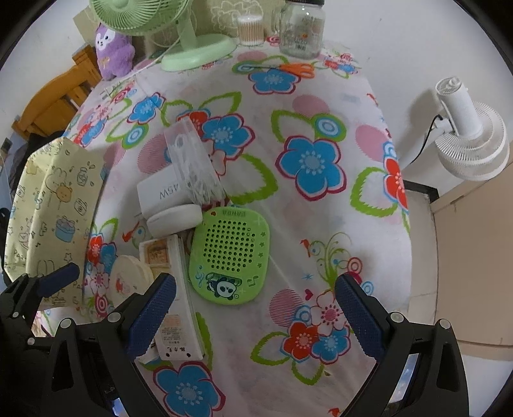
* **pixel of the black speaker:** not found
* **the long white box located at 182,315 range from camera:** 15.3 cm
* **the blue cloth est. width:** not in the image
